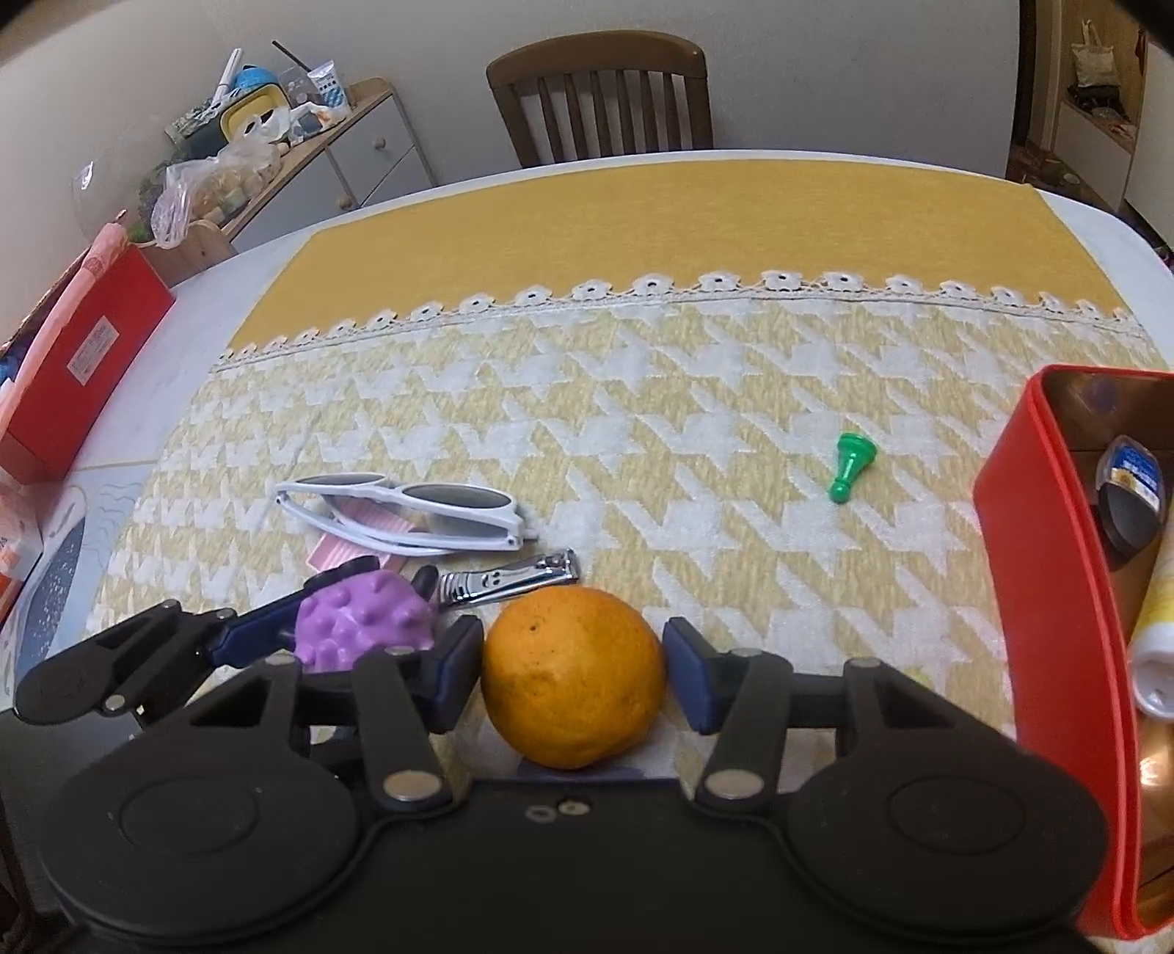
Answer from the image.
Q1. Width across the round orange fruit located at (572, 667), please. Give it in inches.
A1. 1.8in

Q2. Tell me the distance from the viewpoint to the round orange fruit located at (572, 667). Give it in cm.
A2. 11.9cm

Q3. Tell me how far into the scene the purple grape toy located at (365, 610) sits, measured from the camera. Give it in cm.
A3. 16.4cm

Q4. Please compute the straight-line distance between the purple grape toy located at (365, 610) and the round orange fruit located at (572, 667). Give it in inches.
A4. 3.2in

